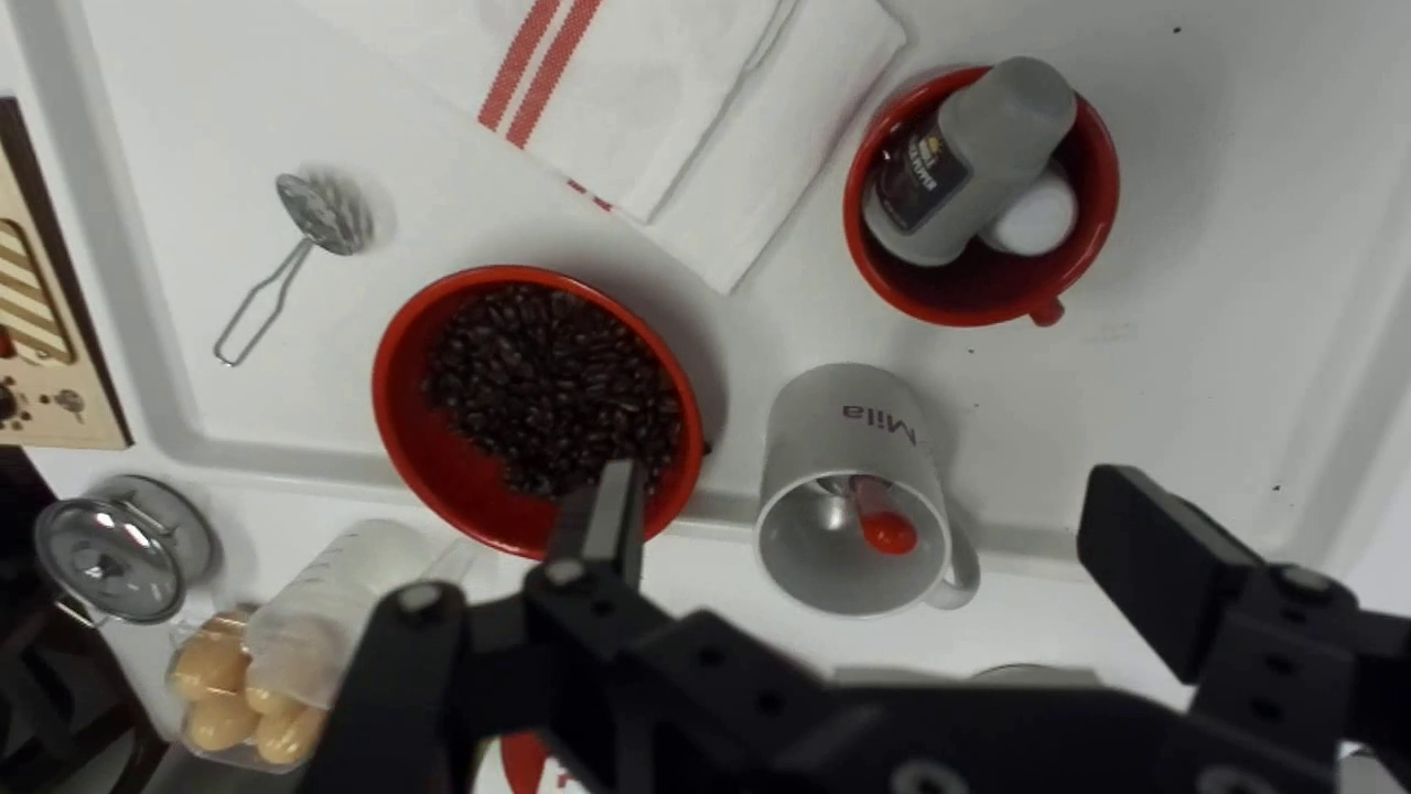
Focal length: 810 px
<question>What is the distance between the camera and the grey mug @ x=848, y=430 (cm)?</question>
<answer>The camera is 34.8 centimeters from the grey mug @ x=848, y=430.</answer>
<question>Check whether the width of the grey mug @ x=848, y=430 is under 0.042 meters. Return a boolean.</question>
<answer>false</answer>
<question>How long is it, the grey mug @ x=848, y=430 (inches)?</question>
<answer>4.7 inches, roughly.</answer>
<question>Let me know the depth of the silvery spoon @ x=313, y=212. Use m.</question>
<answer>Around 0.404 meters.</answer>
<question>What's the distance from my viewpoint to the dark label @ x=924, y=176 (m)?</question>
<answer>I'd say 0.266 meters.</answer>
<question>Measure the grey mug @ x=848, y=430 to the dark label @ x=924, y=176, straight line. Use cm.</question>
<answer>Looks like 12.0 centimeters.</answer>
